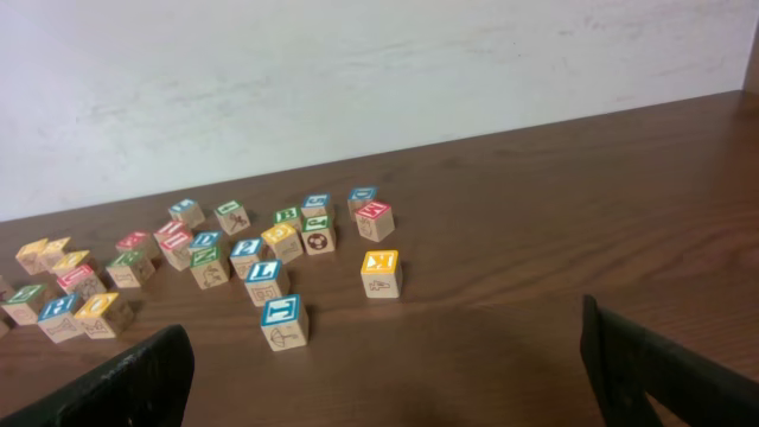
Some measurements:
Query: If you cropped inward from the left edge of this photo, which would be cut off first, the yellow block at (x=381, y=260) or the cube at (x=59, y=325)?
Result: the cube
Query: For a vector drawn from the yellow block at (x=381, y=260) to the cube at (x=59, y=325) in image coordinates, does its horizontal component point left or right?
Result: left
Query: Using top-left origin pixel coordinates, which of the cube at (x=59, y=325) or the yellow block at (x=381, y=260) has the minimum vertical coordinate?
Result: the yellow block
